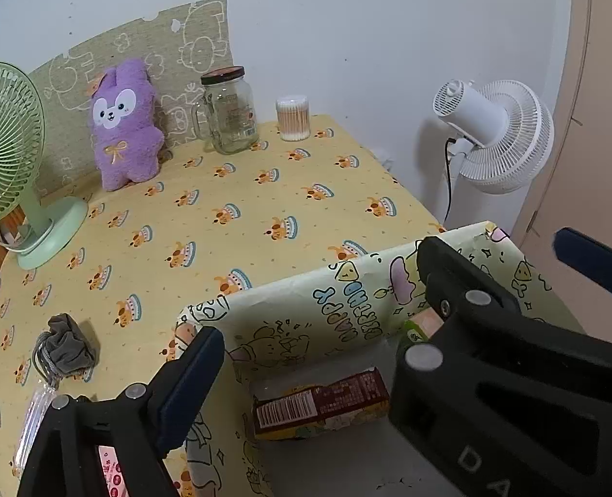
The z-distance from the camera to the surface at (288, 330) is 0.158 m.
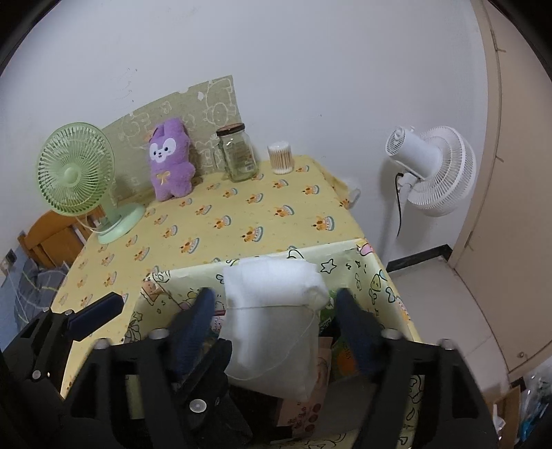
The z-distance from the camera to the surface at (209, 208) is 0.444 m.
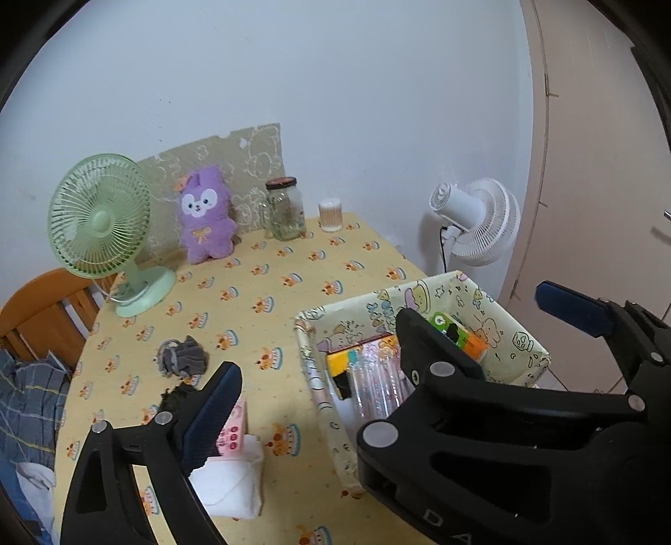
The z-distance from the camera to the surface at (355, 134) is 0.607 m.
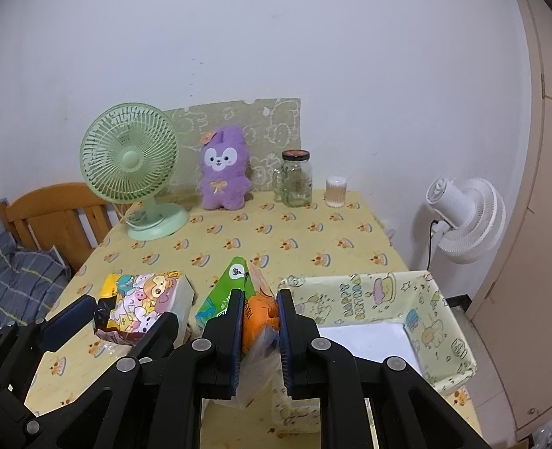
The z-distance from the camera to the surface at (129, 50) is 0.492 m.
